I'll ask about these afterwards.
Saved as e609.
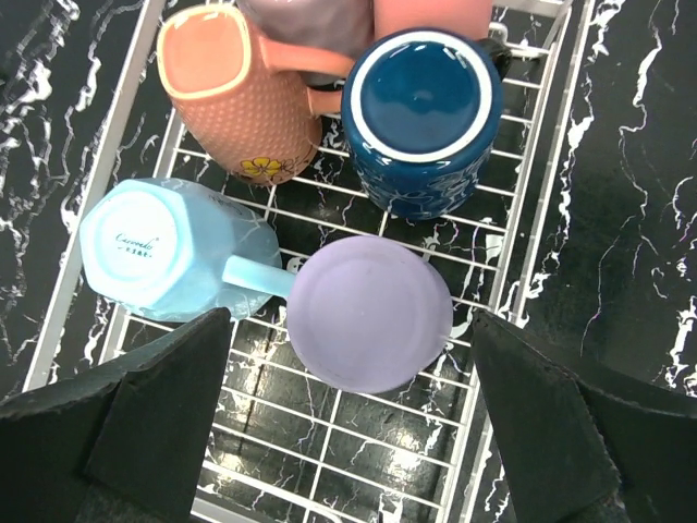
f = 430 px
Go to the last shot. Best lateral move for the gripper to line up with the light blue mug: left.
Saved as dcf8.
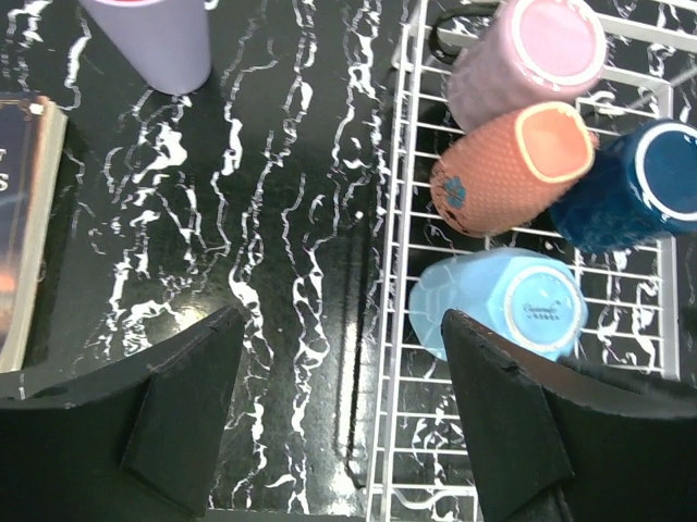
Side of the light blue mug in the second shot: right.
